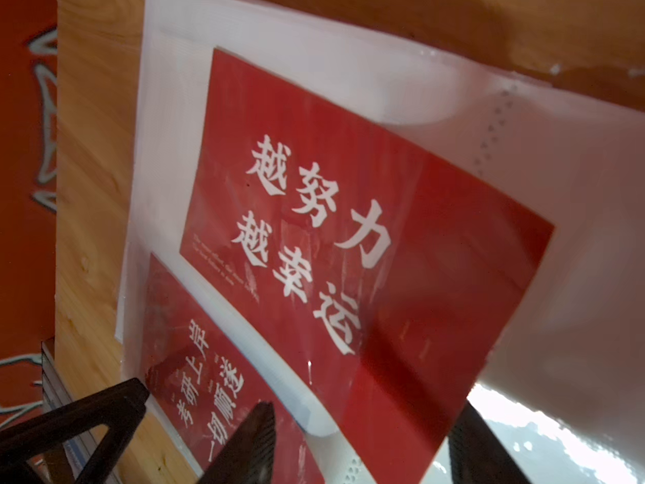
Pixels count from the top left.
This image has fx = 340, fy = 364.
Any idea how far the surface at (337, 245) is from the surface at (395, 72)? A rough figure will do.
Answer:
around 56 millimeters
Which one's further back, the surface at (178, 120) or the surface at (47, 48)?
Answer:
the surface at (47, 48)
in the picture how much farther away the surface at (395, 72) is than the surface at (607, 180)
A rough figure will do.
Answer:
around 23 millimeters
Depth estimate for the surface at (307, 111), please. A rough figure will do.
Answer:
around 124 millimeters
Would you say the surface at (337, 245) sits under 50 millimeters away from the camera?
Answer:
no
